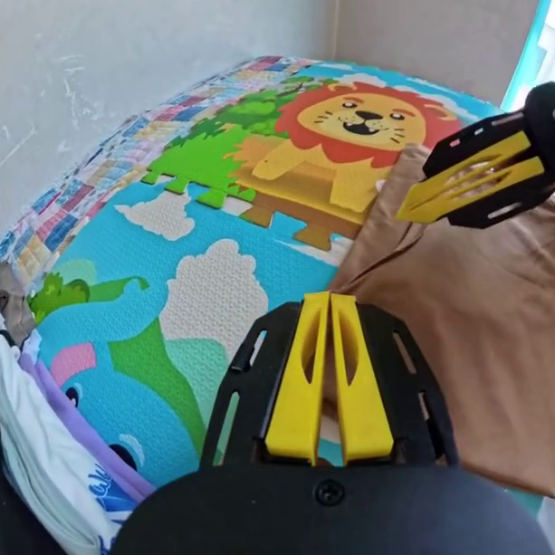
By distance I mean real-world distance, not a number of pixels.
The segment joining the spot at (111, 261) and the spot at (378, 269) has a length of 39.2cm.
In camera coordinates, the spot at (371, 119) has a depth of 48.4cm.
Going straight from the spot at (549, 263) to the spot at (403, 295) covers 26.1cm.
The actual distance between the spot at (515, 271) and the spot at (348, 90) is close to 64.2cm.
Between the spot at (348, 90) and the spot at (378, 269), the lens is nearest to the spot at (378, 269).
